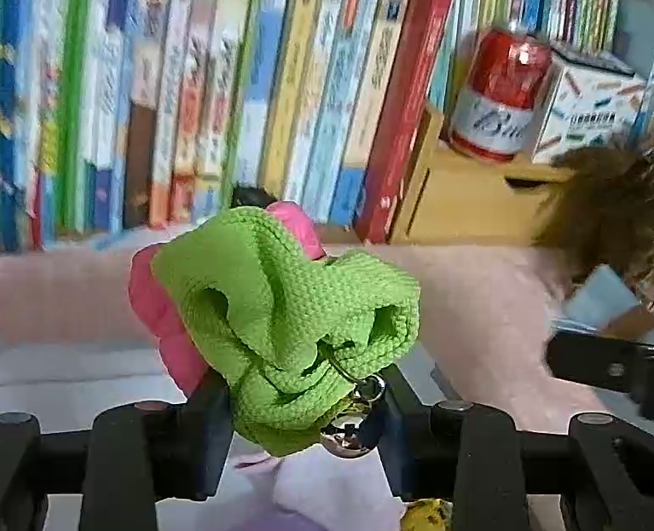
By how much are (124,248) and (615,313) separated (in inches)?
14.52

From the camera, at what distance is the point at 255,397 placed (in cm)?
12.5

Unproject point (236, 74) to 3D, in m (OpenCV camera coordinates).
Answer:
(-0.068, -0.143, 0.461)

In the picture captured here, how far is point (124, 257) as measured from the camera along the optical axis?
47.0 cm

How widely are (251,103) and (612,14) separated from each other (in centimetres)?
37.4

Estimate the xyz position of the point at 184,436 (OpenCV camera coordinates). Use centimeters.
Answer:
(-2.3, 2.8, 10.0)

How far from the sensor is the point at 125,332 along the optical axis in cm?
40.9

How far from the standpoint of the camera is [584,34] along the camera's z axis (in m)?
0.57

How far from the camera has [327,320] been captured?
123mm

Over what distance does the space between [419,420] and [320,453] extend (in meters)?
0.19

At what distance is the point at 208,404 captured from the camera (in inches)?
4.34

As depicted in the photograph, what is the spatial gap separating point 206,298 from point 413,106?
39.1 centimetres

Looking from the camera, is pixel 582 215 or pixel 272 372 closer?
pixel 272 372

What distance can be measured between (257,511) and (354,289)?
0.671 feet

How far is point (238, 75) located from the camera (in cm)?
46.1

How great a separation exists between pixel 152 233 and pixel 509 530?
0.47 metres

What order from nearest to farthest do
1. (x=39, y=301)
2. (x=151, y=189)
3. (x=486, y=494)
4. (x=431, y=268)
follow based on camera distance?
(x=486, y=494)
(x=39, y=301)
(x=151, y=189)
(x=431, y=268)

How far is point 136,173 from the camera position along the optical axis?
1.566 feet

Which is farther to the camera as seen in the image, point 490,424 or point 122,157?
point 122,157

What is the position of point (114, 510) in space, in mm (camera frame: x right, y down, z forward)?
(-25, 30, 70)

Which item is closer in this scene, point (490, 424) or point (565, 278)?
point (490, 424)

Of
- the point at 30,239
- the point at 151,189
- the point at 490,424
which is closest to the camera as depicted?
the point at 490,424

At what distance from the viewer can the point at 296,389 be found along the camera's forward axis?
0.13 meters
